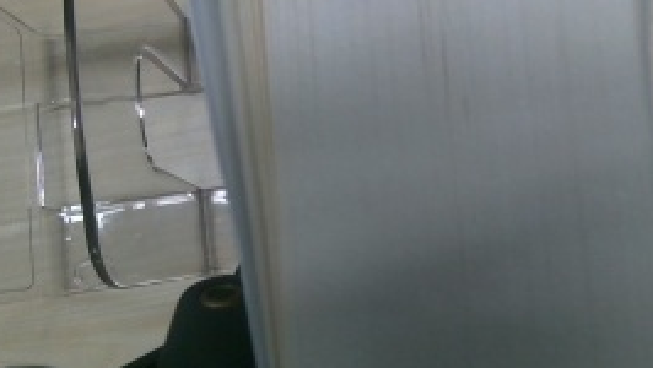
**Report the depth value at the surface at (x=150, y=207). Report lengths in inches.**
Roughly 11.5 inches

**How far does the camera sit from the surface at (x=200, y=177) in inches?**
Roughly 11.5 inches

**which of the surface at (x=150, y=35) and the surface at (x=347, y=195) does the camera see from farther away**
The surface at (x=150, y=35)

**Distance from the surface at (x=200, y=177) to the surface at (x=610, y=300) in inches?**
Roughly 10.0 inches

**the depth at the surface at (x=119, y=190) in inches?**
Roughly 11.5 inches

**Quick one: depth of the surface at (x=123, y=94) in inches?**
Roughly 11.8 inches

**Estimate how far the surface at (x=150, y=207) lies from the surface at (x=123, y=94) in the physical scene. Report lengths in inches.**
Roughly 2.5 inches

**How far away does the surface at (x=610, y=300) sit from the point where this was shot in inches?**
Roughly 2.3 inches

